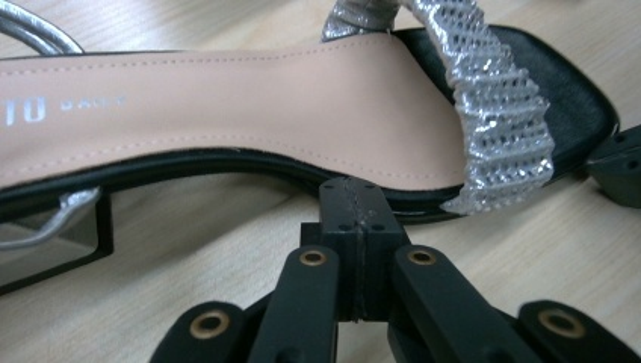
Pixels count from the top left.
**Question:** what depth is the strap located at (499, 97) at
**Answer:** 0.080m

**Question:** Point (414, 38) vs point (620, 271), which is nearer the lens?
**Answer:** point (620, 271)

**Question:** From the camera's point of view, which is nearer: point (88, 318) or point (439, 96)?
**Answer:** point (88, 318)

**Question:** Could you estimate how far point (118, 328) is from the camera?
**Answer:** 0.103m

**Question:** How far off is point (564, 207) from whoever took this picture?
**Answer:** 0.122m

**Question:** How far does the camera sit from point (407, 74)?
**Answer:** 0.140m

